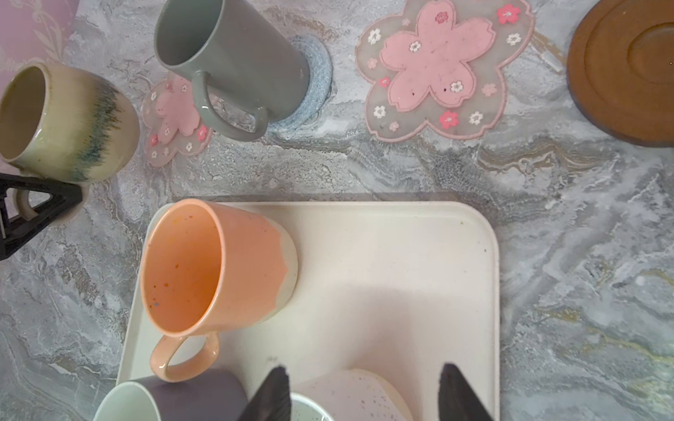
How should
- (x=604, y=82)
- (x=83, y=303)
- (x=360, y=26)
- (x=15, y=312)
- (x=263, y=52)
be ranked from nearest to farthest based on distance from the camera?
(x=604, y=82), (x=263, y=52), (x=360, y=26), (x=83, y=303), (x=15, y=312)

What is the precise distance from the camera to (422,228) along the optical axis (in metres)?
0.278

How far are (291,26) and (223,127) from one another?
0.171 meters

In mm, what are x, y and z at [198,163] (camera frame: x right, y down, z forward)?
(-161, -54, 436)

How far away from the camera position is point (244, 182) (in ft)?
1.286

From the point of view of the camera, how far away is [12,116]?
1.173 ft

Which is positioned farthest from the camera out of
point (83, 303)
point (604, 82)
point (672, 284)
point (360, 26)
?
point (83, 303)

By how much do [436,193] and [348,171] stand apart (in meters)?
0.084

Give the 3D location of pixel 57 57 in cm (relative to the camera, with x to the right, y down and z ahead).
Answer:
(-55.2, -28.8, 73.7)

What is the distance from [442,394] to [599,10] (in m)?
0.270

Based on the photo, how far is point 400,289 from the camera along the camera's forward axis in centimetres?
28.1

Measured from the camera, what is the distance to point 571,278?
0.741 ft

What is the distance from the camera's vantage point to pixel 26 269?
59.6 cm

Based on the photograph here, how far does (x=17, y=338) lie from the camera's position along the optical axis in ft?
1.862

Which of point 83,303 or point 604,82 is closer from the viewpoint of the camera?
point 604,82

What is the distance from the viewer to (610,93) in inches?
8.66

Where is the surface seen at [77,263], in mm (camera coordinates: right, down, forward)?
(-352, 65, 527)

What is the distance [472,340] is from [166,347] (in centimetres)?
21.7

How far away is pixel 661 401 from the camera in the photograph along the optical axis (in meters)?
0.197

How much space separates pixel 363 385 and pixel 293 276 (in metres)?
0.109

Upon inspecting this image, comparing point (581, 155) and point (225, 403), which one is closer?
point (581, 155)

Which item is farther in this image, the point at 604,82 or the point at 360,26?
the point at 360,26

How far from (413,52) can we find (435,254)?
16.6 cm
